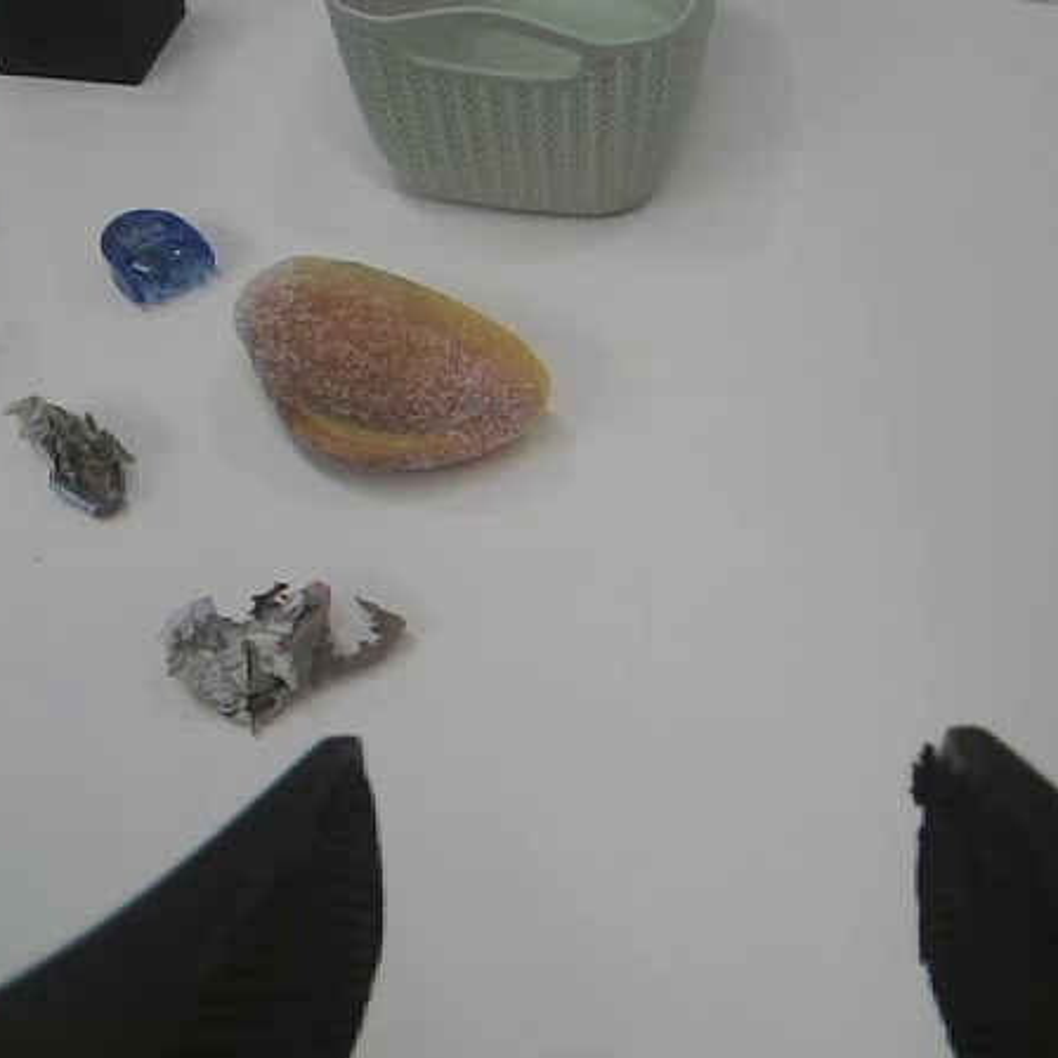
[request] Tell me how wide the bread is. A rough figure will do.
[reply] ~7 centimetres
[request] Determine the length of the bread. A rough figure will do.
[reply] ~11 centimetres
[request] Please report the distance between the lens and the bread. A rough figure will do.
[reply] ~38 centimetres
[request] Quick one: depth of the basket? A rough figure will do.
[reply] ~45 centimetres
